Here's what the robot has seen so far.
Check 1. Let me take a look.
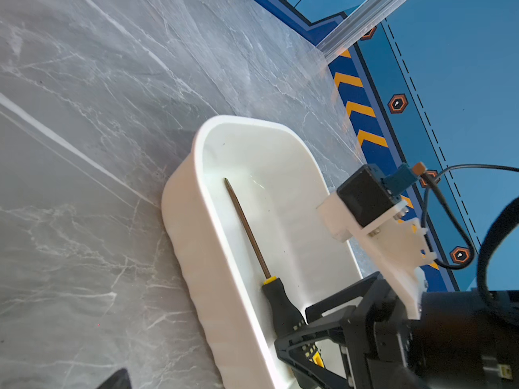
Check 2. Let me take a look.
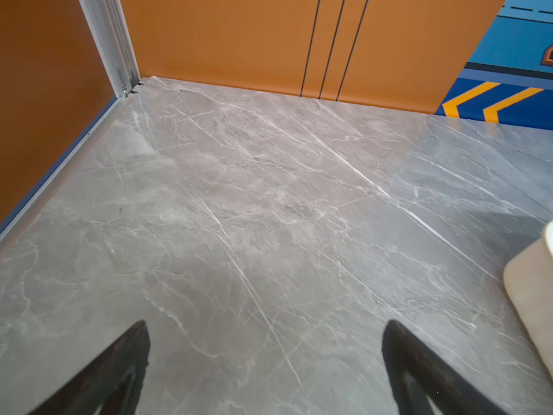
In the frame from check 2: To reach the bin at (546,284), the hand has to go right.
